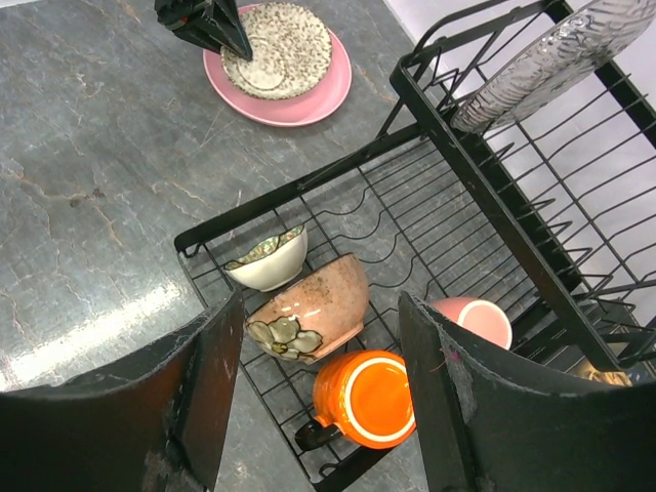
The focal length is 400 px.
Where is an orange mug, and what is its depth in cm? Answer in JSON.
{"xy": [369, 399], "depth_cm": 35.0}
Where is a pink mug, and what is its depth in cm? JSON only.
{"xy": [473, 318], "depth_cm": 37.8}
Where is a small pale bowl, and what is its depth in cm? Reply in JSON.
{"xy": [272, 261], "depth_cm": 39.1}
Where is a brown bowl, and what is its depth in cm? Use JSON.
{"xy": [306, 308], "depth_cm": 33.5}
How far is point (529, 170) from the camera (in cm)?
59.8
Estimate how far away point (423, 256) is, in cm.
51.8
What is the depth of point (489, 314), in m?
0.382
